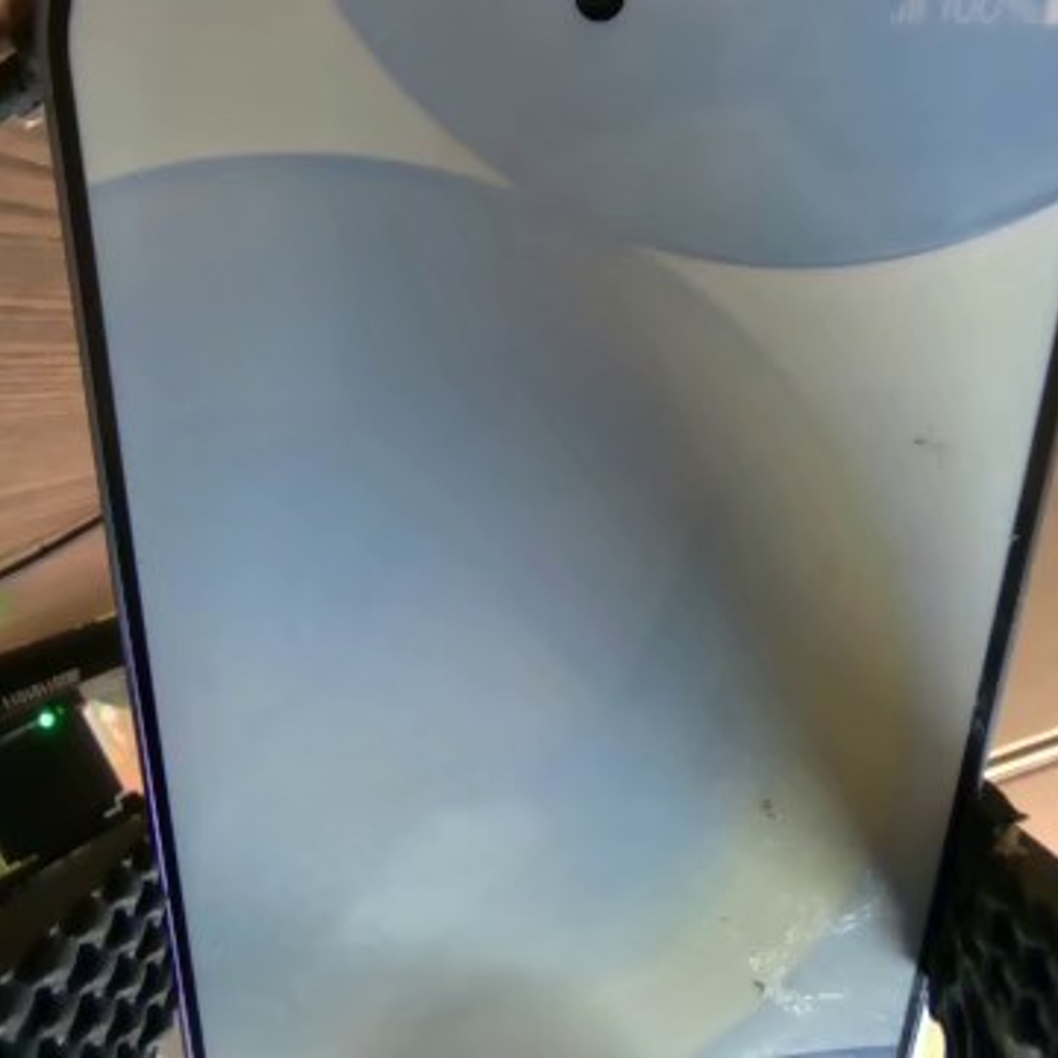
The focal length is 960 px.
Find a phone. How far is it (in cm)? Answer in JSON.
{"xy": [583, 283], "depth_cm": 7.0}
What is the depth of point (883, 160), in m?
0.066
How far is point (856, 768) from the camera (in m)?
0.083
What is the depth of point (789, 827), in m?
0.086
